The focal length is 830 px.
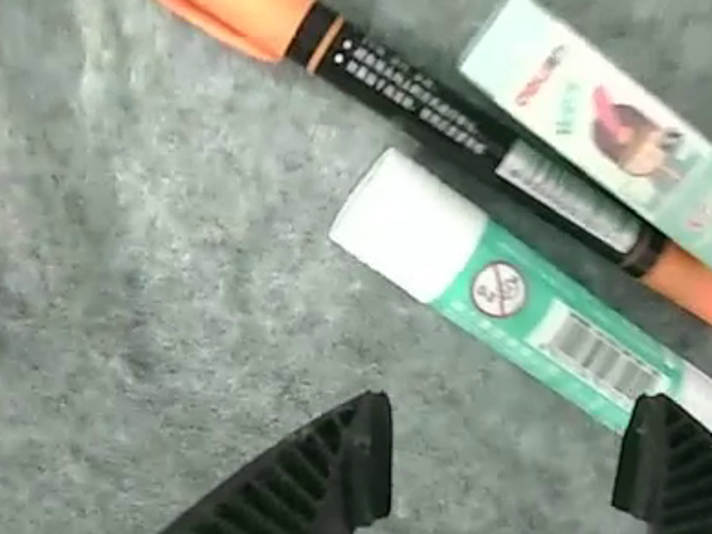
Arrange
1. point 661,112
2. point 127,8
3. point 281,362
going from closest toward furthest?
1. point 661,112
2. point 127,8
3. point 281,362

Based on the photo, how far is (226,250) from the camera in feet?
0.545

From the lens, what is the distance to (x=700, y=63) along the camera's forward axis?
141 mm

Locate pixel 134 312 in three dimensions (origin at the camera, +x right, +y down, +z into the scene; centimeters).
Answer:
(-4.4, 0.9, 17.4)

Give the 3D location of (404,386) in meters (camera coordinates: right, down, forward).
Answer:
(0.010, 0.025, 0.173)

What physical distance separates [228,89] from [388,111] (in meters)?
0.032

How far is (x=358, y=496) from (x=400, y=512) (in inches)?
2.82

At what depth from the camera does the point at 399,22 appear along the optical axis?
0.145 meters

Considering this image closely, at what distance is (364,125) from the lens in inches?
6.02

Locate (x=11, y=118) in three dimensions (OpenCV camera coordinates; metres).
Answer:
(-0.062, -0.027, 0.161)

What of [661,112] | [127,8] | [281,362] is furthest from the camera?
[281,362]

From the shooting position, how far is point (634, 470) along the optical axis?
0.113m

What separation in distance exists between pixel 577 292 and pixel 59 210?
0.325 ft

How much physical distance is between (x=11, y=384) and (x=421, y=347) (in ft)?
0.283

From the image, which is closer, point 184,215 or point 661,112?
point 661,112

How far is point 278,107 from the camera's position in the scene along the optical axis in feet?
0.504

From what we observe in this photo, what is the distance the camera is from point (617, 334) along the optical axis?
0.475 feet

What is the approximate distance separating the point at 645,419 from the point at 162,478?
0.377 ft

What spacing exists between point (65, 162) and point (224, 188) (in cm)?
3.0

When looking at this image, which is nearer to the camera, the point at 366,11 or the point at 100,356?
the point at 366,11

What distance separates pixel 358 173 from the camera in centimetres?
15.7

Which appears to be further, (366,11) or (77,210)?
(77,210)

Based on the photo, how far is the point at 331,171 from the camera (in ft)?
0.516
